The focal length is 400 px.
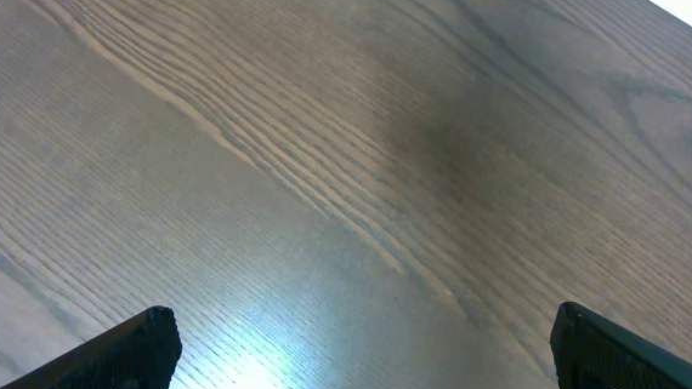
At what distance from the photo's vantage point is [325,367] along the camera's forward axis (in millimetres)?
316

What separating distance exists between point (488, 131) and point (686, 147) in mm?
183

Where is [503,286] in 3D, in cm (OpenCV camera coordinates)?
(13.2, 7.7, 32.8)

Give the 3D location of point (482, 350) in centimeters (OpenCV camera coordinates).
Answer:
(11.2, 12.8, 32.0)

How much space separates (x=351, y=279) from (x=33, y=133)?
0.978 ft

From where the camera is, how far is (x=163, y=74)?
34.9 cm

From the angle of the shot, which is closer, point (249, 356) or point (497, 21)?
point (249, 356)

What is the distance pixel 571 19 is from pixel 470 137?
0.16 m

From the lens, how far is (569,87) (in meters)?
0.35

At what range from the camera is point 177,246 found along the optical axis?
1.074 feet

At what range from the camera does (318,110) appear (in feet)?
1.14

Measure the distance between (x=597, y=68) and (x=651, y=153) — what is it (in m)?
0.09

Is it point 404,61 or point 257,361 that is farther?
point 404,61

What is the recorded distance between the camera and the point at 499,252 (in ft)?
1.09

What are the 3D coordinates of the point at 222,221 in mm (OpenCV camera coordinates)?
(-102, 22, 331)

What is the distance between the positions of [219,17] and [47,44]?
0.15m

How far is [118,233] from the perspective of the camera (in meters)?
0.33

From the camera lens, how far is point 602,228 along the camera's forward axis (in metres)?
0.34

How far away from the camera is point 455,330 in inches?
12.69

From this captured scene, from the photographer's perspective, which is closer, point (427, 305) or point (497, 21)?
point (427, 305)

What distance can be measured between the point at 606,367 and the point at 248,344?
28.7 centimetres
